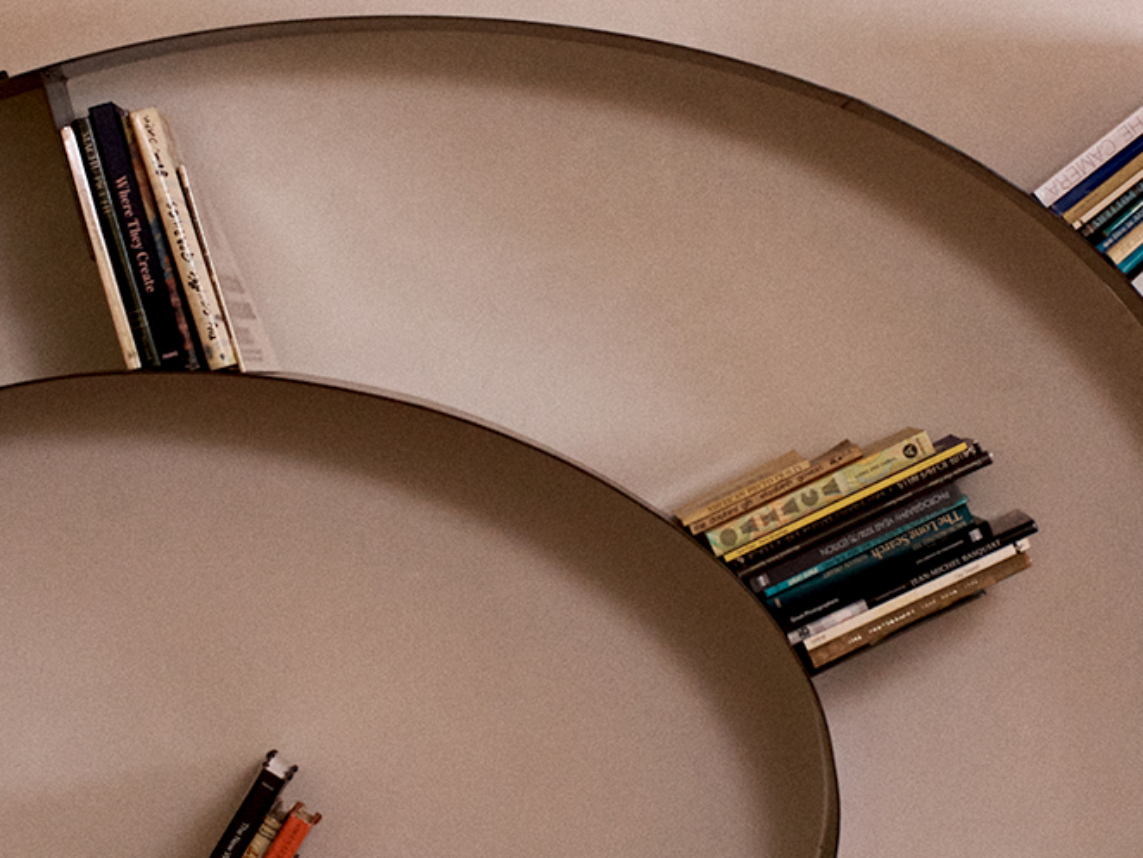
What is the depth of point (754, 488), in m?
3.027
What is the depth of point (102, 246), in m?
2.926
